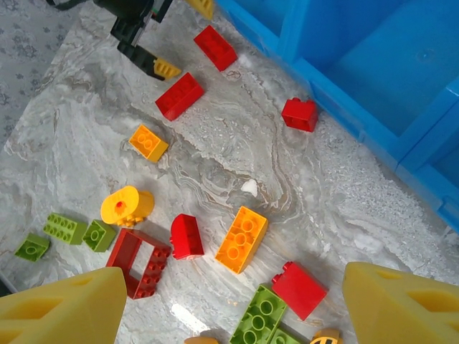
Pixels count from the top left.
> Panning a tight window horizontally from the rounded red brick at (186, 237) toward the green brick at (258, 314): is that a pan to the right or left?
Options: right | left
right
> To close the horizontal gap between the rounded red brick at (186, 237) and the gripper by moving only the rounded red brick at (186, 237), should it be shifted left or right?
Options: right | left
right
